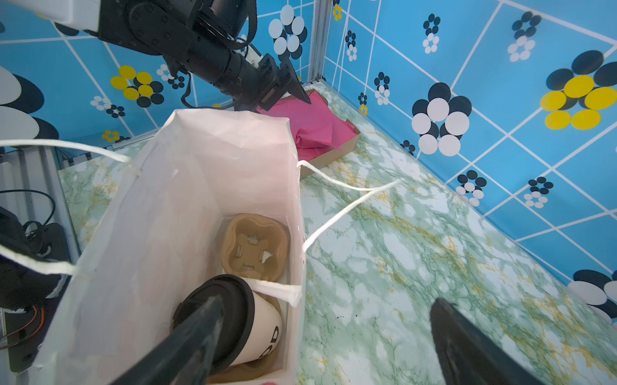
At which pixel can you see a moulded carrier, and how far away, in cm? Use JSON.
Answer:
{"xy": [255, 247], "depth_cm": 39.6}

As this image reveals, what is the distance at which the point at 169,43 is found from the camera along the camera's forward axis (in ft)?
0.76

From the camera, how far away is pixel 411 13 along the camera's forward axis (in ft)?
1.67

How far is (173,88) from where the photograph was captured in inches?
21.62

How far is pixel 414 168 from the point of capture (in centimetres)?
59.7

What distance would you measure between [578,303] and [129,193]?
77.7 centimetres

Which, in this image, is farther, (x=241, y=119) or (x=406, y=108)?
(x=406, y=108)

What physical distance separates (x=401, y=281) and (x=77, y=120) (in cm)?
76.1

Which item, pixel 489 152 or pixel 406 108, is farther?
pixel 406 108

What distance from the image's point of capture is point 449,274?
1.451 ft

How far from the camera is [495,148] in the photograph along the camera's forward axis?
49.2 cm

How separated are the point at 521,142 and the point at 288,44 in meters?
0.67

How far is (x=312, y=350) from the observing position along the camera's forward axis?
0.34 metres

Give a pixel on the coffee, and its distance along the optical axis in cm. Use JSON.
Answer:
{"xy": [260, 323], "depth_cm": 25.0}

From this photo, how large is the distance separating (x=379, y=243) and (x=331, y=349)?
0.663 feet

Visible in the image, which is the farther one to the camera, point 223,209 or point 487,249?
point 487,249

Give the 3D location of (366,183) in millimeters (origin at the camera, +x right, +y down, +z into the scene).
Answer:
(104, -8, 542)

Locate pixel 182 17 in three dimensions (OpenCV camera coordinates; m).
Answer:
(-0.155, -0.171, 0.231)

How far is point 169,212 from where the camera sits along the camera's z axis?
22.5 cm
